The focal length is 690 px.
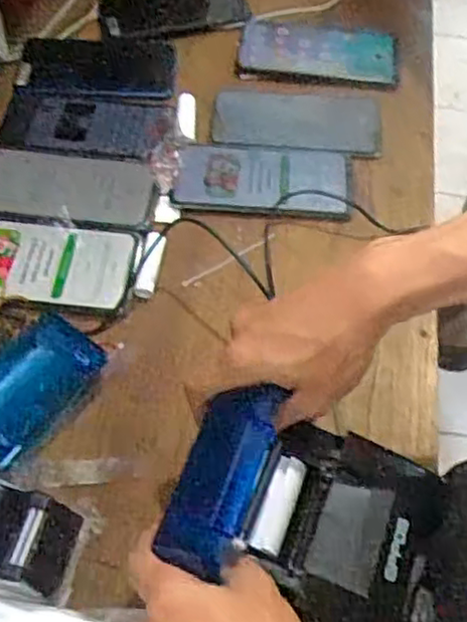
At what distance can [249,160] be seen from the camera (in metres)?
0.64

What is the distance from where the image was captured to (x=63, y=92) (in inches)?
27.12

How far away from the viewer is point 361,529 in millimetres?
418

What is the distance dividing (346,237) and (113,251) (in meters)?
0.20

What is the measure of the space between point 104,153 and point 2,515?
0.33 m

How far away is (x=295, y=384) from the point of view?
0.40 metres

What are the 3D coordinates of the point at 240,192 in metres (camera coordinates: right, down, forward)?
(0.006, -0.108, 0.620)

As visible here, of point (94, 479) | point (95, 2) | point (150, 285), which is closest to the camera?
point (94, 479)

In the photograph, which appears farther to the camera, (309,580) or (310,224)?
(310,224)

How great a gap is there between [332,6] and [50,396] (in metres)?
0.54

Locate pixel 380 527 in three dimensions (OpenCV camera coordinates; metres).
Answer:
(0.087, 0.127, 0.418)

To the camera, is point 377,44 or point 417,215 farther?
point 377,44

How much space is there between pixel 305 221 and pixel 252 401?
24.8cm

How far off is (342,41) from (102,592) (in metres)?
0.56

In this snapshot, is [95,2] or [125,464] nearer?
[125,464]

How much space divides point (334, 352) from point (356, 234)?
0.24m

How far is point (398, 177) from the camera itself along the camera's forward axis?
2.101ft

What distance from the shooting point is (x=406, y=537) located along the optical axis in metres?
0.41

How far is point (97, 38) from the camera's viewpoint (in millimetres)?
732

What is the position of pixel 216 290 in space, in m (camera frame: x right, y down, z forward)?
(-0.014, -0.017, 0.577)

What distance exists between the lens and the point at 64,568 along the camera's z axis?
469 mm

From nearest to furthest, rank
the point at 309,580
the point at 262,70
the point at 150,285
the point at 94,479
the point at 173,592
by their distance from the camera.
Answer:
the point at 173,592 < the point at 309,580 < the point at 94,479 < the point at 150,285 < the point at 262,70

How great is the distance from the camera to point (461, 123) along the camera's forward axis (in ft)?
5.35
